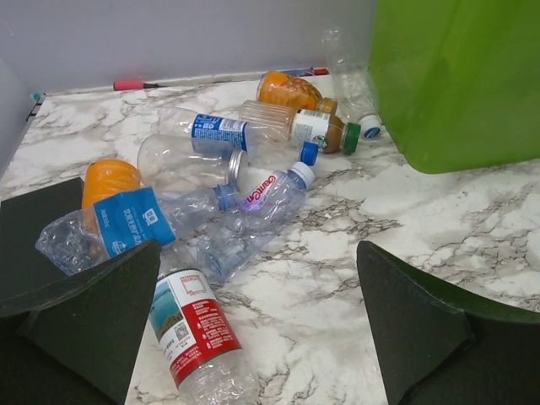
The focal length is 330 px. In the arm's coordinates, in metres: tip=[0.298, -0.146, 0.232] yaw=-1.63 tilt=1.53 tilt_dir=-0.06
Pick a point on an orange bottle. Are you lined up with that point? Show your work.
Orange bottle: pixel (282, 89)
Spot straight below the gripper: (270, 362)
Gap right in the picture ~ 0.018 m
Gap up in the picture ~ 0.355 m
Picture right, in the arm's axes = (cos(yaw), sin(yaw)) = (cos(-1.63), sin(-1.63)) = (-0.059, -0.998)
Picture up, in the arm's axes = (-sin(yaw), cos(yaw)) = (0.998, -0.059)
Move = gap right * picture right + gap up * picture up = 0.018 * (-0.059, -0.998) + 0.355 * (0.998, -0.059) = (0.353, -0.039) m
Goal = tip + move = (0.298, -0.146) + (0.353, -0.039) = (0.651, -0.185) m
Distance to move = sqrt(0.353**2 + (-0.039)**2) = 0.355 m
Lined up (within 0.02 m)? 0.355 >= 0.02, so no
